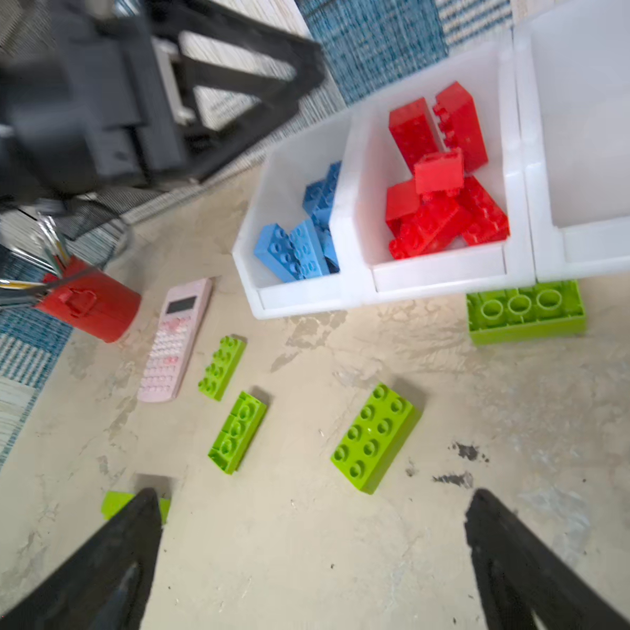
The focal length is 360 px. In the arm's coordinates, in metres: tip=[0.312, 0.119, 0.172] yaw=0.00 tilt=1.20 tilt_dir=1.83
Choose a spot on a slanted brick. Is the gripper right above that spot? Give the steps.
Slanted brick: pixel (373, 436)
Going straight down, the gripper lands at: (463, 557)
Error right in the image ≈ -0.038 m
Error up in the image ≈ 0.065 m
Image right, in the arm's axes = (cos(yaw), sin(yaw)) = (cos(0.00), sin(0.00)) = (1.000, 0.000)
Image up, in the arm's axes = (-sin(yaw), cos(yaw)) = (0.000, 1.000)
Move = error right × image right + error up × image up = -0.038 × (1.000, 0.000) + 0.065 × (0.000, 1.000) = (-0.038, 0.065) m
Goal = tip + move = (0.312, 0.119) + (-0.038, 0.065) = (0.274, 0.184) m
Length of the move = √((-0.038)² + 0.065²) = 0.075 m
Lined up (within 0.02 m)? 0.075 ≥ 0.02, so no
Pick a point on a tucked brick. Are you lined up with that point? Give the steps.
Tucked brick: pixel (525, 311)
Going straight down, the gripper lands at: (463, 557)
Error right in the image ≈ 0.074 m
Error up in the image ≈ 0.115 m
Image right, in the arm's axes = (cos(yaw), sin(yaw)) = (cos(0.00), sin(0.00)) = (1.000, 0.000)
Image up, in the arm's axes = (-sin(yaw), cos(yaw)) = (0.000, 1.000)
Move = error right × image right + error up × image up = 0.074 × (1.000, 0.000) + 0.115 × (0.000, 1.000) = (0.074, 0.115) m
Goal = tip + move = (0.312, 0.119) + (0.074, 0.115) = (0.386, 0.234) m
Length of the move = √(0.074² + 0.115²) = 0.137 m
Lined up (within 0.02 m)? 0.137 ≥ 0.02, so no
